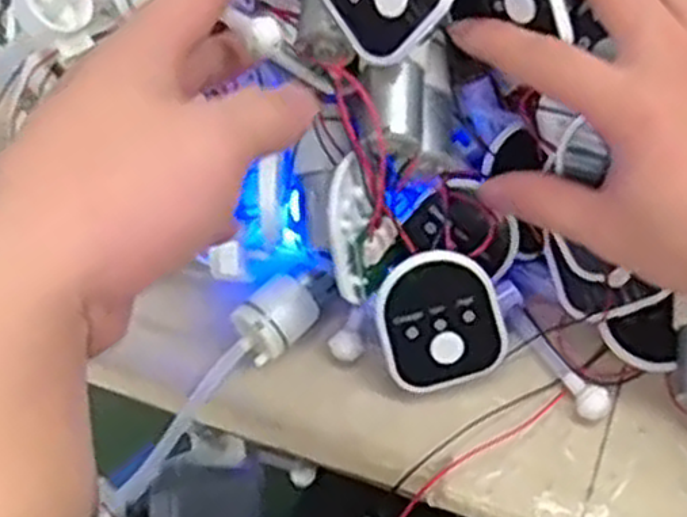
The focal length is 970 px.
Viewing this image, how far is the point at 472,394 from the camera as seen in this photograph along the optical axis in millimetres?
405

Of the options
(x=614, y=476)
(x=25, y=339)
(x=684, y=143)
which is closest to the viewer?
(x=25, y=339)

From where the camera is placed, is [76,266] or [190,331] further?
[190,331]

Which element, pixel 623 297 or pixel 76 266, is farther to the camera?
pixel 623 297

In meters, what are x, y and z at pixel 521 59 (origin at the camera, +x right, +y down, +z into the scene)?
(0.066, -0.074, 0.357)

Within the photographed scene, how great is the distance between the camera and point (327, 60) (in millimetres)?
375

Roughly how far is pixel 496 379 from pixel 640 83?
0.141 m

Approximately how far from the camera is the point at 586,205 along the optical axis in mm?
359

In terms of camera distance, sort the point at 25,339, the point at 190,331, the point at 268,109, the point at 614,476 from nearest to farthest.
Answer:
the point at 25,339 < the point at 268,109 < the point at 614,476 < the point at 190,331

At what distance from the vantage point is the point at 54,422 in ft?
0.770

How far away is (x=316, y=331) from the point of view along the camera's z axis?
0.420 m

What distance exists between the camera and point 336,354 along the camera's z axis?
0.411 m

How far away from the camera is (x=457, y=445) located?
1.290 ft

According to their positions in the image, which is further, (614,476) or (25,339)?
(614,476)

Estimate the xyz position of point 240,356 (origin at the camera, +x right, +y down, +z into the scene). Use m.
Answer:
(-0.043, 0.041, 0.410)

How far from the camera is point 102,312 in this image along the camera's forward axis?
0.840 ft

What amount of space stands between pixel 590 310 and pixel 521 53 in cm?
11.4

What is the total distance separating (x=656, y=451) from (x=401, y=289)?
0.122 meters

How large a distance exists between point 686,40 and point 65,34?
0.246 metres

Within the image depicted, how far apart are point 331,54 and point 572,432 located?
0.180m

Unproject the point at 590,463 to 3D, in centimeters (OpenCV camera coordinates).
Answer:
(9.9, 8.2, 38.3)

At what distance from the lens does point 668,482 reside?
0.376 m

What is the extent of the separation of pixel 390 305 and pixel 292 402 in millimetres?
61
